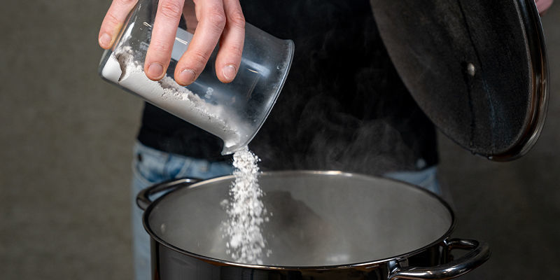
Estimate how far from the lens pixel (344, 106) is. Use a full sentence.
The camera sees pixel (344, 106) at a depth of 707 mm.
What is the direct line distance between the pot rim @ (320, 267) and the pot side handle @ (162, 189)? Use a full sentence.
A string stretched from the pot rim @ (320, 267) to the pot side handle @ (162, 189) would measure 217 mm.
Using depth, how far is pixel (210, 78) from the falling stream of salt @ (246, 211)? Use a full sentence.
The distance of pixel (210, 78) from the falling stream of salt @ (246, 211) is about 149 mm.
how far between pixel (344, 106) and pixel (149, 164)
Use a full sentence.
Measured point to point, pixel (344, 106) and pixel (149, 164) are 210 mm apart.
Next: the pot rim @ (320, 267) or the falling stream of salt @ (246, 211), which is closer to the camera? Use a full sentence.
When the pot rim @ (320, 267) and the falling stream of salt @ (246, 211) are compared by distance to the camera, the closer is the pot rim.
